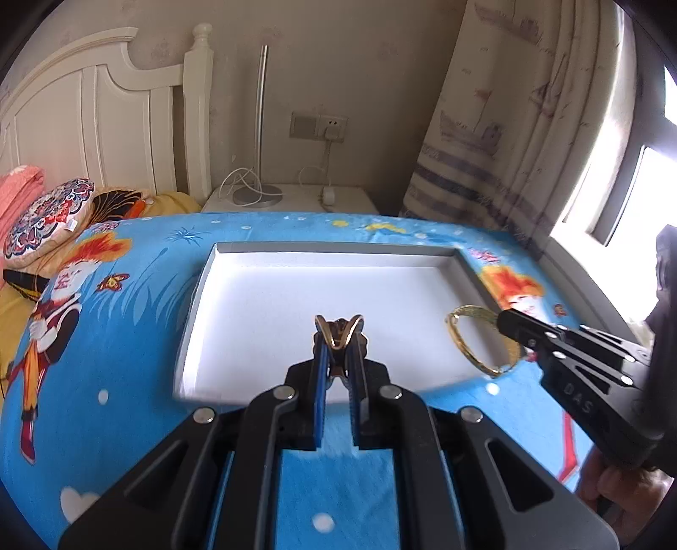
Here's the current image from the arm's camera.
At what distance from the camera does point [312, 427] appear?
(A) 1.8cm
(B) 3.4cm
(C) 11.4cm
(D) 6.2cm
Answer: (D) 6.2cm
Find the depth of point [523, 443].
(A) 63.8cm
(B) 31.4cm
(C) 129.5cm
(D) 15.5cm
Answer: (D) 15.5cm
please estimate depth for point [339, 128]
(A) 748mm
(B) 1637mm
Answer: (A) 748mm
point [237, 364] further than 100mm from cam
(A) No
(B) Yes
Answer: (B) Yes
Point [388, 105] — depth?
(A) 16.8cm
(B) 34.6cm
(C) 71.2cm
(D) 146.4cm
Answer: (C) 71.2cm
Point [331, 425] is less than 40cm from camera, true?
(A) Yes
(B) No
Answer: (A) Yes
